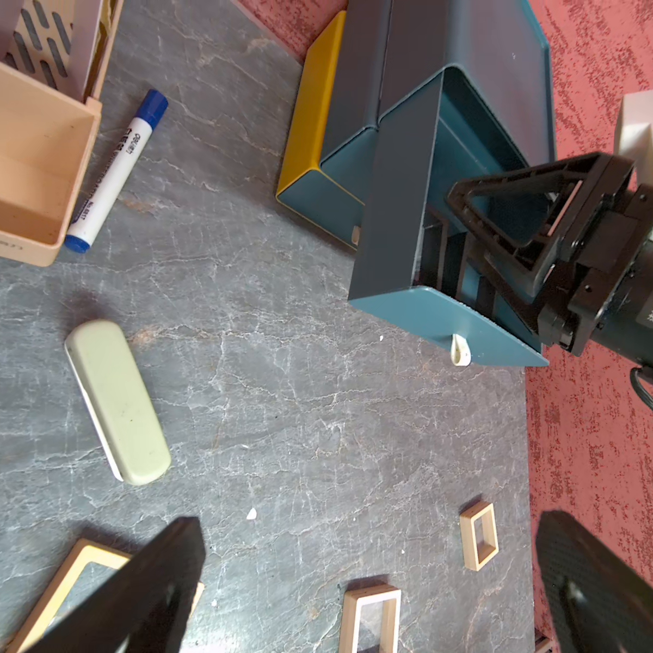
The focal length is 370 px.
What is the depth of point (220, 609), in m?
0.296
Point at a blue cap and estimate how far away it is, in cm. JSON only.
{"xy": [155, 103], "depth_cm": 30.4}
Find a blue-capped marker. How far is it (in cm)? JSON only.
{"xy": [90, 219], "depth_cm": 25.9}
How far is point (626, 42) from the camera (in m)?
0.427
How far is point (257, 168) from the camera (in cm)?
38.3
